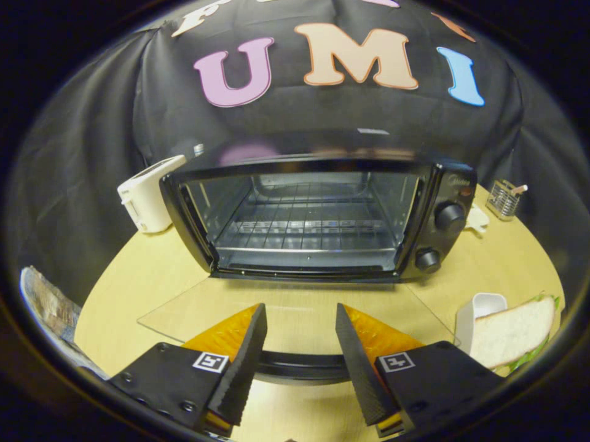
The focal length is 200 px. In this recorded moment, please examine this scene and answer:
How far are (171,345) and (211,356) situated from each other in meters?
0.024

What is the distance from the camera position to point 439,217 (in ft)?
0.534

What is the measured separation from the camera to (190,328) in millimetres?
213

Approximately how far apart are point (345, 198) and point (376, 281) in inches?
8.32

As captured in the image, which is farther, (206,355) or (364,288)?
(364,288)

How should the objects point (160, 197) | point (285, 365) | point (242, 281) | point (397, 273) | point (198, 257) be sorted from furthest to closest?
point (160, 197), point (242, 281), point (198, 257), point (397, 273), point (285, 365)

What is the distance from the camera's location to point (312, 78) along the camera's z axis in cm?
45.3

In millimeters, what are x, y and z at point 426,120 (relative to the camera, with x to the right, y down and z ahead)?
(415, -384, 466)

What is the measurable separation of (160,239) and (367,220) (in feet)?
1.583

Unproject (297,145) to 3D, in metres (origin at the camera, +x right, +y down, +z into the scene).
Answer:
(0.001, -0.095, 0.207)

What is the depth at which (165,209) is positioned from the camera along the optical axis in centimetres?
43.6

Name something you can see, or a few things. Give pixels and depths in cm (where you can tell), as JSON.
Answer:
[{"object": "toaster oven", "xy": [328, 214], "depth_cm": 35.3}, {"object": "sandwich", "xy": [514, 332]}]

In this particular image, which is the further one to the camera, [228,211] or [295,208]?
[295,208]

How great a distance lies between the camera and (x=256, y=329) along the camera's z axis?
107mm

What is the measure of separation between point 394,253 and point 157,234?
55.0 centimetres

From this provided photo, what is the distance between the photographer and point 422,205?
0.167m

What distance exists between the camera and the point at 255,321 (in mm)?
113

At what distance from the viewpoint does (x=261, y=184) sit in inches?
16.85
